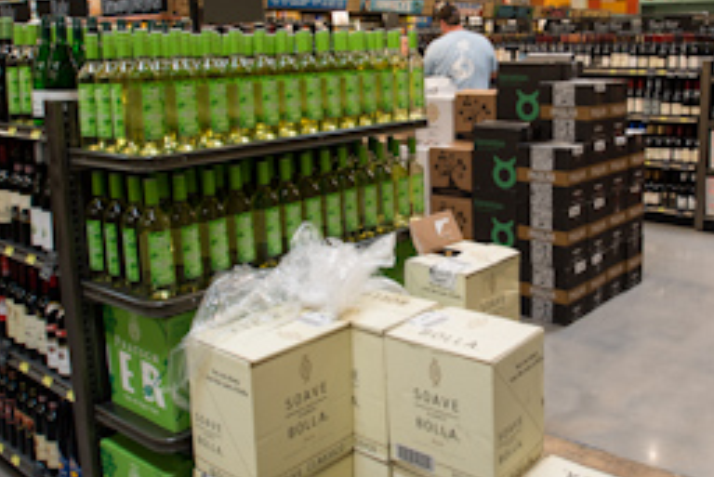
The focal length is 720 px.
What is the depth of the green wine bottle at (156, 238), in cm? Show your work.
Edge pixels: (153, 176), (162, 299)
Real size ≈ 37.2 cm
Apparent size = sqrt((162 - 153)^2 + (299 - 176)^2) = 123 px
Depth = focal length * real size / apparent size = 720 * 37.2 / 123 = 217.8 cm
